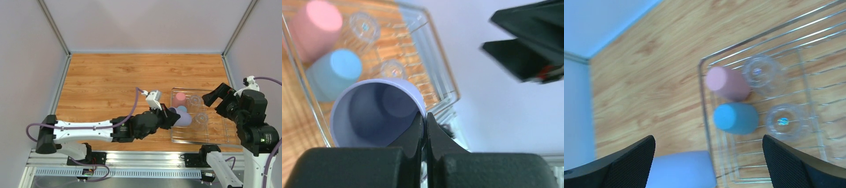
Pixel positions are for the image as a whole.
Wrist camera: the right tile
The side-to-side move that centers the gripper on the lavender cup near [682, 179] is 36 mm to the left.
